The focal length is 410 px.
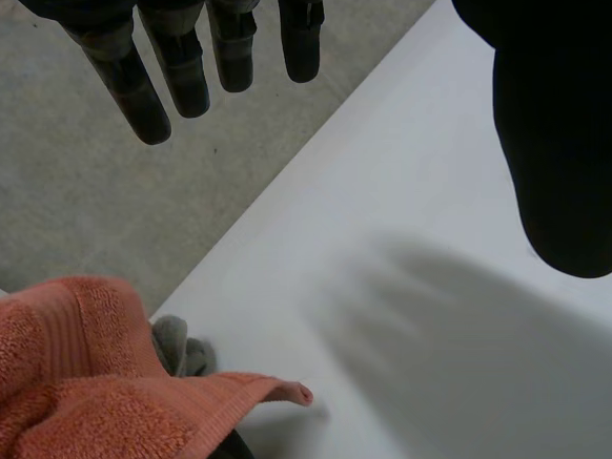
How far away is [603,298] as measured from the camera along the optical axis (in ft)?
0.521

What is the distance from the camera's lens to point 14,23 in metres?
0.542

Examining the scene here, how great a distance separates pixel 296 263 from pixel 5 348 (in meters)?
0.247

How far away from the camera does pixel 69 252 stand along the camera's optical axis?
0.626m

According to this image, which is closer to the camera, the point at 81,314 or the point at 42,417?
the point at 42,417

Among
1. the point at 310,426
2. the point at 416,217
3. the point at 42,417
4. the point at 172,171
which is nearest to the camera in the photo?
the point at 42,417

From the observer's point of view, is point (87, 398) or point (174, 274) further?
point (174, 274)

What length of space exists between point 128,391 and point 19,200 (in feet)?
1.770

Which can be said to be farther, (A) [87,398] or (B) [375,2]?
(B) [375,2]

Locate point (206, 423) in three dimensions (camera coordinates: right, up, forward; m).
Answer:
(-0.041, -0.081, 0.170)

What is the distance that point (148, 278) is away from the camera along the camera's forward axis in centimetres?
66.8

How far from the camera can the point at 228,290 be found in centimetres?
48.1

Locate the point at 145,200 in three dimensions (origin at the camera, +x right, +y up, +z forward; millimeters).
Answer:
(-246, 45, 638)

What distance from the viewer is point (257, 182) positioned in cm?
68.0

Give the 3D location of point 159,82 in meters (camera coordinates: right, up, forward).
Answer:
(-0.212, 0.213, 0.602)

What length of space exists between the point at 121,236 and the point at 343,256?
0.440 m

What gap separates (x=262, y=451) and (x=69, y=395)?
114mm

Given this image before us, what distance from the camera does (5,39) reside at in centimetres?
54.3

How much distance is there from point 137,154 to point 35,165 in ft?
0.446

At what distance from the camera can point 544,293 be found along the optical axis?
0.178m

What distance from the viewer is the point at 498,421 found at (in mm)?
156

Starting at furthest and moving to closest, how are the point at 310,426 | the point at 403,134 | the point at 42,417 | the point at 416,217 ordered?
the point at 403,134 → the point at 416,217 → the point at 310,426 → the point at 42,417

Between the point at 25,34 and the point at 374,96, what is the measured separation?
0.470 metres
